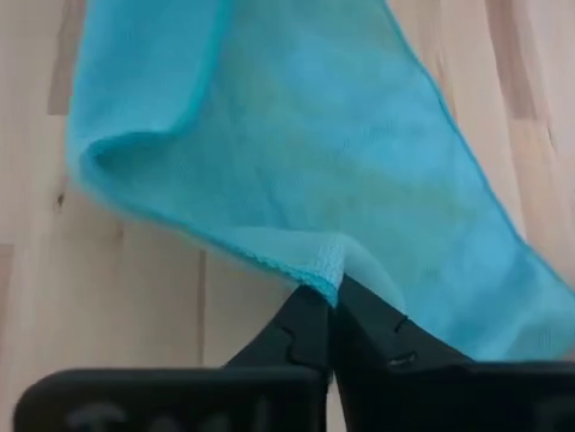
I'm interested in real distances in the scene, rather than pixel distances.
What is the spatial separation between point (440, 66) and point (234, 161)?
177 millimetres

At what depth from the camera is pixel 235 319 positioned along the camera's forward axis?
0.691 ft

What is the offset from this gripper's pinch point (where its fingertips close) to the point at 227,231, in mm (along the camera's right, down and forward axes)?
(-44, -11, 109)

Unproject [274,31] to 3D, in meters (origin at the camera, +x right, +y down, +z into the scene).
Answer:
(-0.008, -0.122, 0.259)

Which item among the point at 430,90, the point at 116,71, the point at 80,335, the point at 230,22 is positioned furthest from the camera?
the point at 430,90

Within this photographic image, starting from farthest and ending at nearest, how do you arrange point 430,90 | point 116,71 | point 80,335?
1. point 430,90
2. point 116,71
3. point 80,335

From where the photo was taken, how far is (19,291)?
190mm

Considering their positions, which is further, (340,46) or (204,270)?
(340,46)

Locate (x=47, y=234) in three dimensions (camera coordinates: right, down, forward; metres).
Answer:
(-0.124, 0.010, 0.200)

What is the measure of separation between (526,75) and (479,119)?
6.9cm

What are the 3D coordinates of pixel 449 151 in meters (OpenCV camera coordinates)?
(0.111, -0.044, 0.267)

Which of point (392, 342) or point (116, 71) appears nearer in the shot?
point (392, 342)

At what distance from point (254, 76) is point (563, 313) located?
25.3 centimetres

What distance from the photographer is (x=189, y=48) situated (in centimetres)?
23.8

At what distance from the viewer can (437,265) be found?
24.1cm

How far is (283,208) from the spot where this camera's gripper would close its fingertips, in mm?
123

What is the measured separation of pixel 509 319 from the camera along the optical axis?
0.240 meters

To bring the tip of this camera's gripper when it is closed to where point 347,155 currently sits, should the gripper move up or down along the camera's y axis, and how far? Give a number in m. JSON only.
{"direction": "up", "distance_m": 0.057}

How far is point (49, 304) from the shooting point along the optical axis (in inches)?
7.56

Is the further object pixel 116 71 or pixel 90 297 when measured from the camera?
pixel 116 71

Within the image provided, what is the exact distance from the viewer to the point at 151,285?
205 millimetres

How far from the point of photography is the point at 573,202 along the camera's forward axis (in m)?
0.288

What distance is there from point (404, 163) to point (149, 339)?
0.607ft

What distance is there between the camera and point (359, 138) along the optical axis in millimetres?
252

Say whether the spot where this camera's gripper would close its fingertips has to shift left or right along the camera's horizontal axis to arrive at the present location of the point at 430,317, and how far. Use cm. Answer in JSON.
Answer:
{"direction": "right", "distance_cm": 7.4}

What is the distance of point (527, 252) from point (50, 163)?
300 millimetres
